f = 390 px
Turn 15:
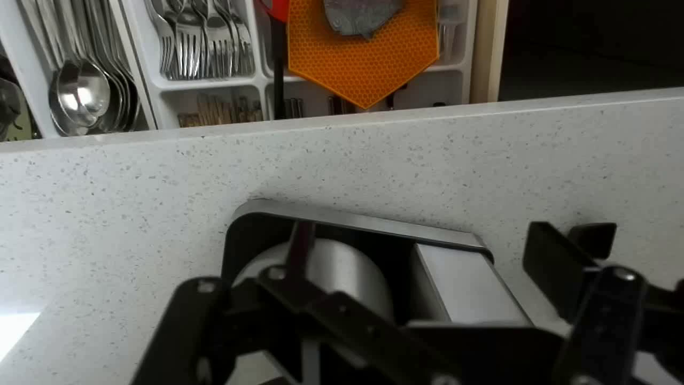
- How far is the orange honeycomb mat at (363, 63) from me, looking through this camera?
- It's roughly 43.6 cm from the lens.
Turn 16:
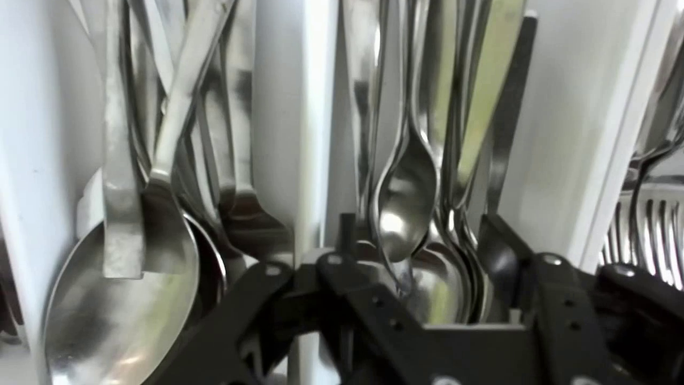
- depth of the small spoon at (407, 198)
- It's roughly 19.6 cm from the lens.
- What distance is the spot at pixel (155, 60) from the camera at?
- I'd estimate 16.1 cm.
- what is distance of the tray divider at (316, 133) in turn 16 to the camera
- Depth: 15.4 cm.
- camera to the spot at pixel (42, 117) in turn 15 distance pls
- Maybe 43.8 cm.
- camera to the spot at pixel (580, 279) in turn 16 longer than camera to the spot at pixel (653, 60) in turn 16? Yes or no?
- no
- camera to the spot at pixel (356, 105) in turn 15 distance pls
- About 44.1 cm.
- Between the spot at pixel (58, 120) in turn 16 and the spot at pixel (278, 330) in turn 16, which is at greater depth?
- The spot at pixel (58, 120) in turn 16 is further away.
